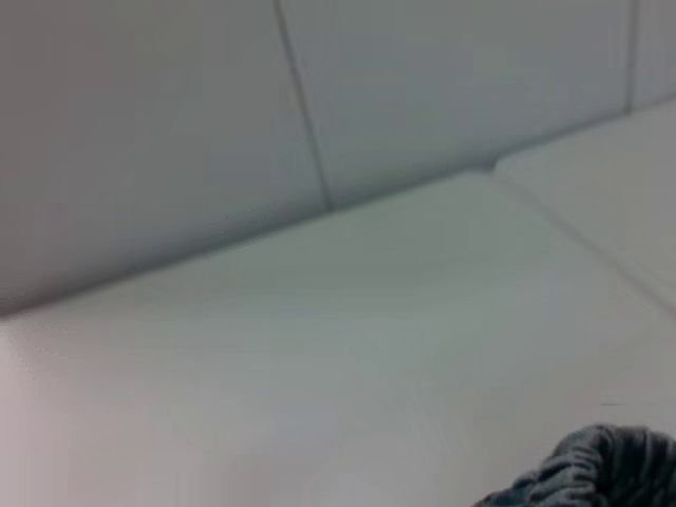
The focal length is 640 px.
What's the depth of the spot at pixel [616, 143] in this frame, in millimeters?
711 mm
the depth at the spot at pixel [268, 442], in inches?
18.5 in
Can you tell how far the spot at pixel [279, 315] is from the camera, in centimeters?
58.1 cm
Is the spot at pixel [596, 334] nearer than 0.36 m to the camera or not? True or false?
false
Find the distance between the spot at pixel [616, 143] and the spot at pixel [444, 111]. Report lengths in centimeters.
19.4 cm
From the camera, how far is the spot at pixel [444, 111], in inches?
27.5 in
